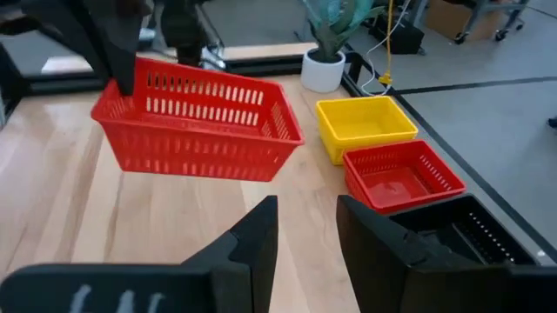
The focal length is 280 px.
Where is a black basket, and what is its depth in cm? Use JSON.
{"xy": [455, 222], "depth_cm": 41.1}
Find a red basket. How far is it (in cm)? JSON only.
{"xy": [401, 177], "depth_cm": 48.4}
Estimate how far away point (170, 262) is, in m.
0.366
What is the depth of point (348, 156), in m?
0.448
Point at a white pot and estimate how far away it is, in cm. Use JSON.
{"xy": [322, 74], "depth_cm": 64.4}
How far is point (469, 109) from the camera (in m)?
2.138
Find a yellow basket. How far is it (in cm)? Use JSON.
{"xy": [362, 122], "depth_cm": 56.5}
